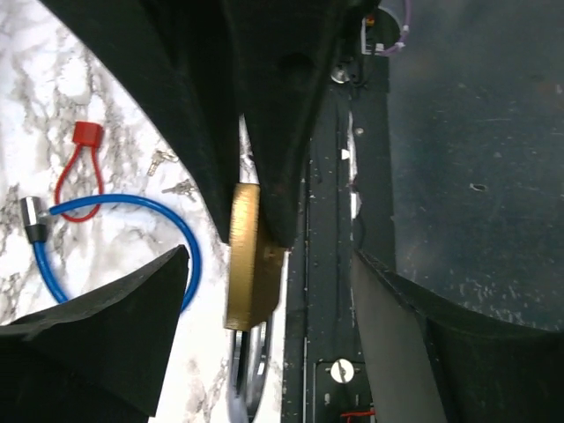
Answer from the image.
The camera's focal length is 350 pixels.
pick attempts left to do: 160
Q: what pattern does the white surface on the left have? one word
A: marble
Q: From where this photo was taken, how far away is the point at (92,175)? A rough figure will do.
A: 479 mm.
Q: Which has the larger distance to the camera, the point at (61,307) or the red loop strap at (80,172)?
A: The red loop strap at (80,172).
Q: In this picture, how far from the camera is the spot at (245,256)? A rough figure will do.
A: 115 mm.
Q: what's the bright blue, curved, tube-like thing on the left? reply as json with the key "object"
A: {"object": "blue cable or cord"}
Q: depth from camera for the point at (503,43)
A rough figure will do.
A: 582 mm.
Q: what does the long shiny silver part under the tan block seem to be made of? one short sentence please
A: it seems to be made of metal.
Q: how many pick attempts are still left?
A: 160 pick attempts
